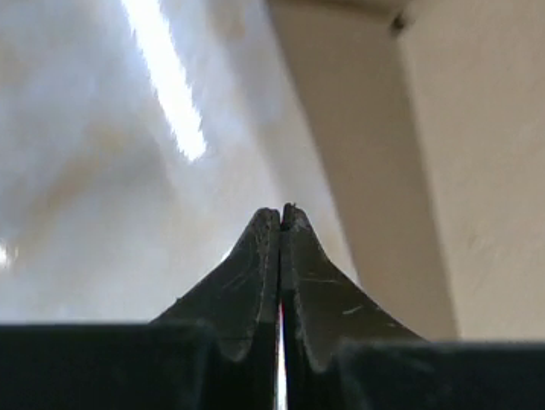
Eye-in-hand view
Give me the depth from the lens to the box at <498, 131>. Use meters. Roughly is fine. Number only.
0.17
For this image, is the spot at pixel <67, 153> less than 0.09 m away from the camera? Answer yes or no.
no
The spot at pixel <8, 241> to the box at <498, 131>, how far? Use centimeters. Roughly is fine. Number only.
13
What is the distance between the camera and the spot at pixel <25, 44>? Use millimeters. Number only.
133
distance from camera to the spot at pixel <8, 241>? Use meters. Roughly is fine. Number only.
0.15
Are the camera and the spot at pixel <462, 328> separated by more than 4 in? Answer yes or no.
yes
